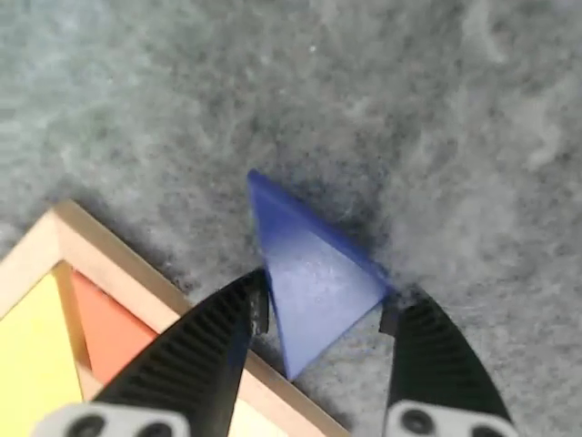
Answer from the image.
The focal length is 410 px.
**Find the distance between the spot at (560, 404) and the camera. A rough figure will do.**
roughly 13 cm

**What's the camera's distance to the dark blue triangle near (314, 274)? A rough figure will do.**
roughly 11 cm

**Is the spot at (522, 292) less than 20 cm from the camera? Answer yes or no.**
yes

